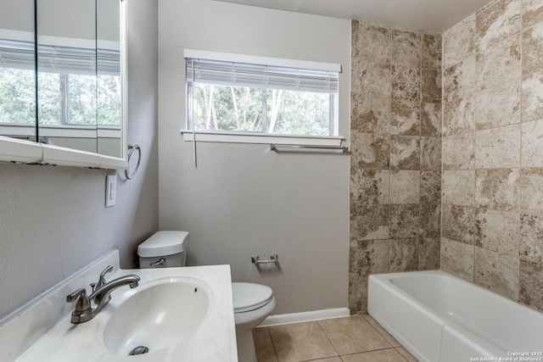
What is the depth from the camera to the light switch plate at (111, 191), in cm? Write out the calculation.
Edges: (111, 174), (110, 207)
Physical size across the view ≈ 14.7 cm
Size in the image = √((111 - 110)² + (207 - 174)²) = 33 px
Focal length ≈ 230 px
Distance = focal length · physical size / size in the image = 230 · 14.7 / 33 = 102.5 cm
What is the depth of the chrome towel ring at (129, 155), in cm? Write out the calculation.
Edges: (135, 144), (130, 179)
Physical size across the view ≈ 19.8 cm
Size in the image = √((135 - 130)² + (179 - 144)²) = 35 px
Distance = focal length · physical size / size in the image = 230 · 19.8 / 35 = 130.1 cm
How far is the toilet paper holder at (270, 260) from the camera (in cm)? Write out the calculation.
Edges: (251, 260), (278, 258)
Physical size across the view ≈ 21.5 cm
Size in the image = √((278 - 251)² + (260 - 258)²) = 27 px
Distance = focal length · physical size / size in the image = 230 · 21.5 / 27 = 183.1 cm
